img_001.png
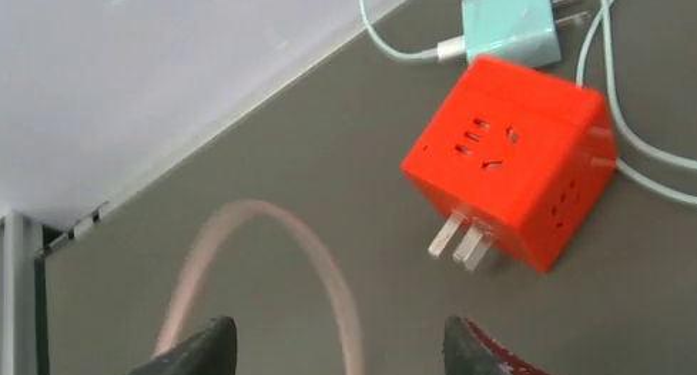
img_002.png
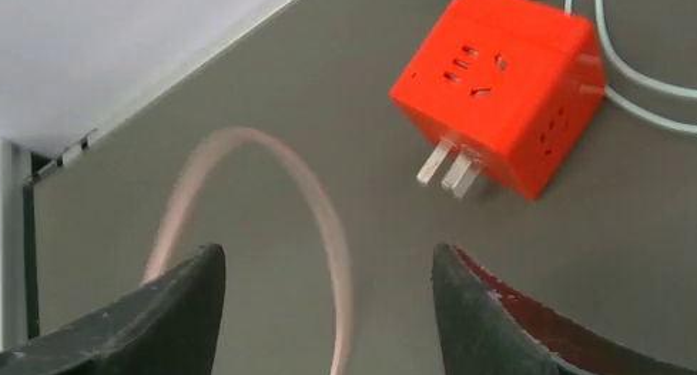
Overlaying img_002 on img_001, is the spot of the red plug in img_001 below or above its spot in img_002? below
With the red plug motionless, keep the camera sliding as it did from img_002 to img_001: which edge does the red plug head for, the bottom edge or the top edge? the bottom edge
